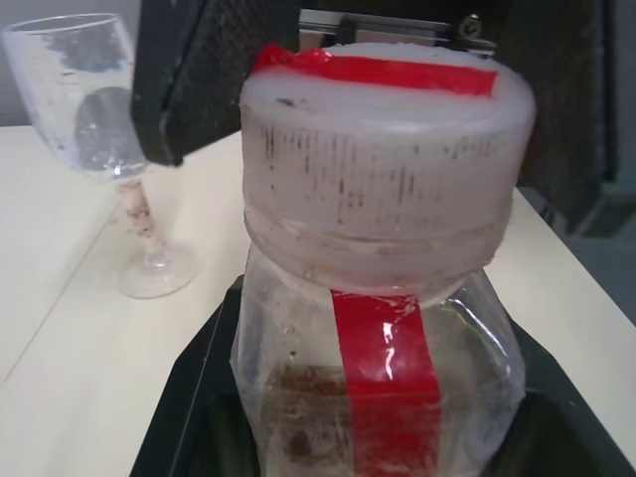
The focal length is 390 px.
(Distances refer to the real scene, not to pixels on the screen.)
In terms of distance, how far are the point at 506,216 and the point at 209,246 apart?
301mm

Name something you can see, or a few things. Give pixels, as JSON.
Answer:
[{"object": "wine glass", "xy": [104, 138]}]

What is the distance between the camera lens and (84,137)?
217mm

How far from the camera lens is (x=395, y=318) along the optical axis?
0.059 m

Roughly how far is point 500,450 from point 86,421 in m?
0.236

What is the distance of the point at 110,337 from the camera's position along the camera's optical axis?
0.873 feet

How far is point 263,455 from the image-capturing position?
6.1 cm

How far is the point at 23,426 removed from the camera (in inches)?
8.65

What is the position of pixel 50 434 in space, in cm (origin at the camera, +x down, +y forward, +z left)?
(10.9, 21.5, 15.0)

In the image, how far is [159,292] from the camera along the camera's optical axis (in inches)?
11.65

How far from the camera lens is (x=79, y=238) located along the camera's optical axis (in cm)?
35.6

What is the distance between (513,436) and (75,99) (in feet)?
0.783

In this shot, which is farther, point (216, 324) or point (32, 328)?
point (32, 328)

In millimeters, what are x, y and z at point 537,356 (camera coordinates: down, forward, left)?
(19, 64, -36)

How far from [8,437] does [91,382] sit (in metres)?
0.046

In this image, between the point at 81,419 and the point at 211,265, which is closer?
the point at 81,419

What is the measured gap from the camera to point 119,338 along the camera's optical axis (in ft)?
0.869

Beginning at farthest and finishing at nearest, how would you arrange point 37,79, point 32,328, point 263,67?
point 32,328 > point 37,79 > point 263,67
